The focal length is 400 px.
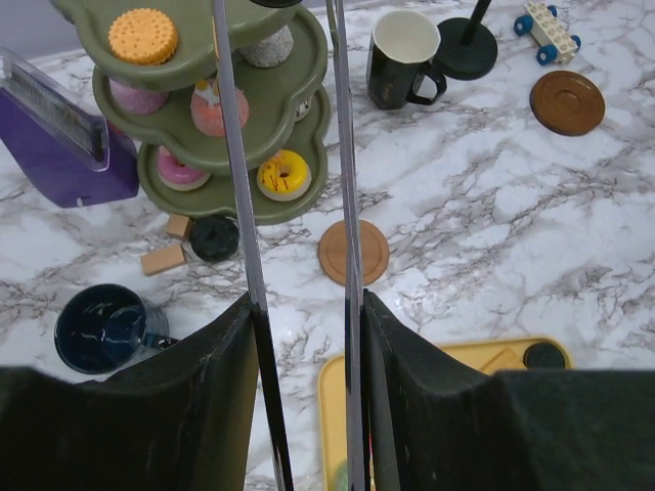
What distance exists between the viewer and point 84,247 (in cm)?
50.3

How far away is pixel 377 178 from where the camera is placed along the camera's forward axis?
55.2 centimetres

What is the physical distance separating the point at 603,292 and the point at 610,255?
0.054 metres

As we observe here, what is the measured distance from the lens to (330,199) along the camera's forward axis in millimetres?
539

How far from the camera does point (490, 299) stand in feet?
1.672

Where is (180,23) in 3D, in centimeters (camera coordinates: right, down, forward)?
(-11.3, -17.2, 30.1)

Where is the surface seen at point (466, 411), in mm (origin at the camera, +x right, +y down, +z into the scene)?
(14, 17, 42)

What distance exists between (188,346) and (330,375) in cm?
39.8

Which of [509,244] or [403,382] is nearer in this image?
[403,382]

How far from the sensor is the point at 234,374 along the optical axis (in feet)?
0.307

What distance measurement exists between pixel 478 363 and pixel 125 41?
477 millimetres

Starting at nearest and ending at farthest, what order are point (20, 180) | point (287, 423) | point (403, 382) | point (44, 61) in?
1. point (403, 382)
2. point (287, 423)
3. point (20, 180)
4. point (44, 61)

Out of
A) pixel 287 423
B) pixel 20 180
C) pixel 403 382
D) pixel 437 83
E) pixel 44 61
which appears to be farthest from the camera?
pixel 44 61

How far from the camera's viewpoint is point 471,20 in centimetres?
56.8

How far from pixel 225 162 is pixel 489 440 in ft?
1.256

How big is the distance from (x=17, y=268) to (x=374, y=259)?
17.46 inches

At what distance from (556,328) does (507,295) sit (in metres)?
0.073

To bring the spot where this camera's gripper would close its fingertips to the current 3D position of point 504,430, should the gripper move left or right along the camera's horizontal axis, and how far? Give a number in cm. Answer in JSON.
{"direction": "right", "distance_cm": 2.1}

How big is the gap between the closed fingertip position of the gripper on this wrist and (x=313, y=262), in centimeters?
36.4

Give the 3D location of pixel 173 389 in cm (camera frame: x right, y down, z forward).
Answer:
(-2.4, 2.1, 6.1)

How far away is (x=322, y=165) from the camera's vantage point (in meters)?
0.536

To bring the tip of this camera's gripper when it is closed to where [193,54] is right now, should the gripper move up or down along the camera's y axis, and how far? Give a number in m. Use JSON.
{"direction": "up", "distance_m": 0.160}

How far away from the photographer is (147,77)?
0.283m

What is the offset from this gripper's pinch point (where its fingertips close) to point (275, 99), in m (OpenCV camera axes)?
(-0.050, -0.174, 0.263)

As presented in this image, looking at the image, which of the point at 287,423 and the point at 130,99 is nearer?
the point at 130,99

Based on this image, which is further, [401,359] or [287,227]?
[287,227]

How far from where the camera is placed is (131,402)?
4.6cm
